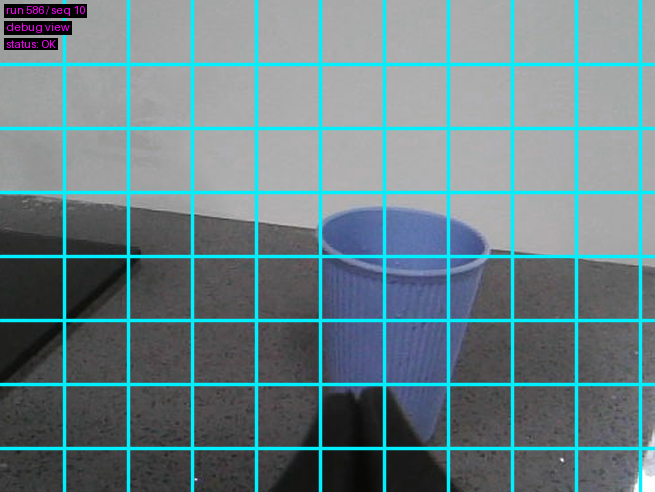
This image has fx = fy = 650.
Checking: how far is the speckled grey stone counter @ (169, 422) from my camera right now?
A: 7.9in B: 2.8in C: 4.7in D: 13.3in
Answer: D
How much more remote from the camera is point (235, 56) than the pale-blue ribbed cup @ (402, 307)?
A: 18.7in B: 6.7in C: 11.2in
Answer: C
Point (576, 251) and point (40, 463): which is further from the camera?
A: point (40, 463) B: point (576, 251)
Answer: B
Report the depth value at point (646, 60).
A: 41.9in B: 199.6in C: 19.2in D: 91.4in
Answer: C
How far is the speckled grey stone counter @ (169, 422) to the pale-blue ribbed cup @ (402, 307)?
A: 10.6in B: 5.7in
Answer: B
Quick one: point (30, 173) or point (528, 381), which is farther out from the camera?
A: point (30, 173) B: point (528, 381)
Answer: A
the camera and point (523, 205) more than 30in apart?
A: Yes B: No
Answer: B
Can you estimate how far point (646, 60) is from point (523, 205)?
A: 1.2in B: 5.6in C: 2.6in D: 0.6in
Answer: B
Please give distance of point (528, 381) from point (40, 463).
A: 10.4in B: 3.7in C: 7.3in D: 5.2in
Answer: A
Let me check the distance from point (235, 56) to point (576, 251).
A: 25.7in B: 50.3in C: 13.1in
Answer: C
